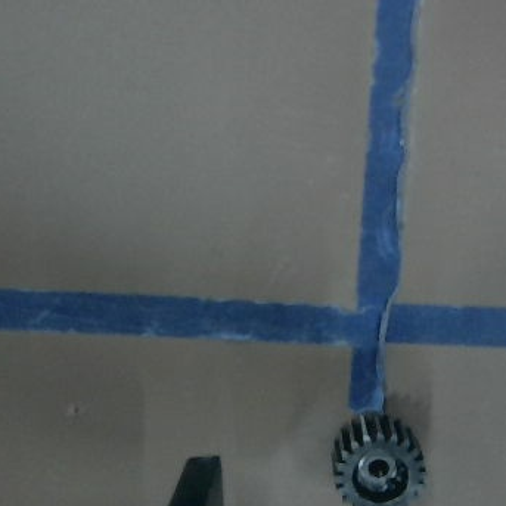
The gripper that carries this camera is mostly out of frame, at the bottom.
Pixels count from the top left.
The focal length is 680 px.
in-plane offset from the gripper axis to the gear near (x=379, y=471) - 0.002 m to the right, 0.000 m up
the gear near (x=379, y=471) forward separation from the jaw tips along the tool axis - 0.006 m
